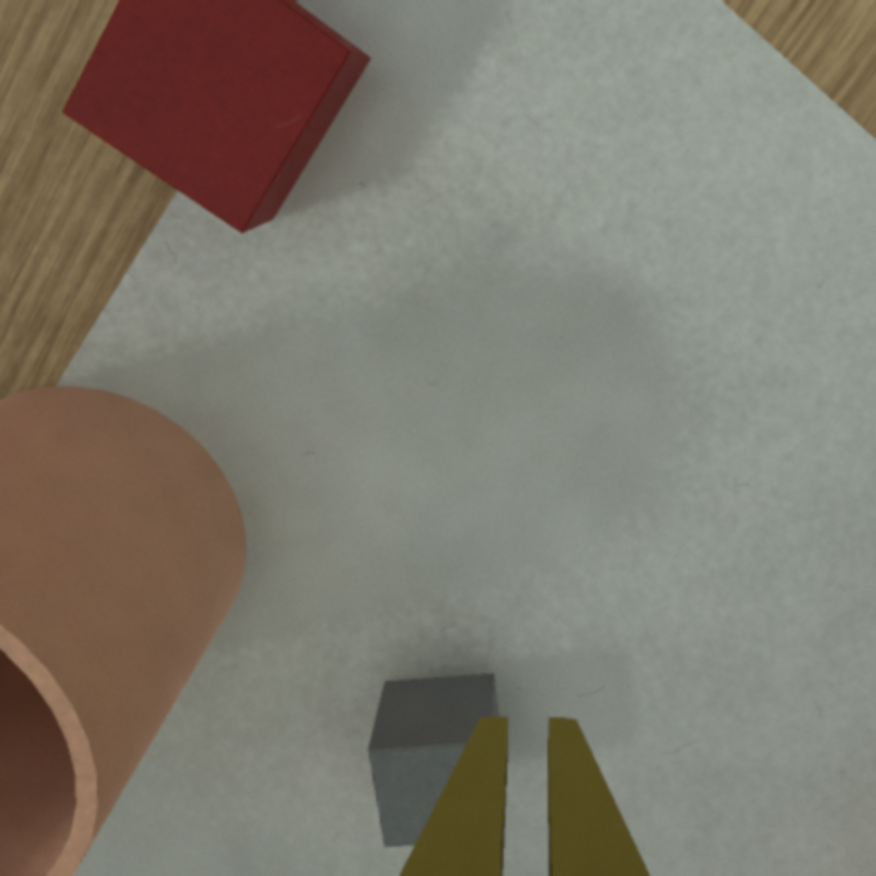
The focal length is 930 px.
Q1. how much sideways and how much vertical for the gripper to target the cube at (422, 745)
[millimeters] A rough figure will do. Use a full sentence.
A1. The horizontal and vertical correction to target the cube at (422, 745) is 22 millimeters left and 32 millimeters down.

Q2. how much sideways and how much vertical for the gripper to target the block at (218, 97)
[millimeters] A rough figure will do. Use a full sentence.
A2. The horizontal and vertical correction to target the block at (218, 97) is 51 millimeters left and 94 millimeters up.

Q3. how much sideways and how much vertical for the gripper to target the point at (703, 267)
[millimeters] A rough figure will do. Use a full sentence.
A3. The horizontal and vertical correction to target the point at (703, 267) is 34 millimeters right and 62 millimeters up.

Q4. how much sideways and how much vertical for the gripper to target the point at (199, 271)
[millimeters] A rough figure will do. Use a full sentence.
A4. The horizontal and vertical correction to target the point at (199, 271) is 66 millimeters left and 61 millimeters up.

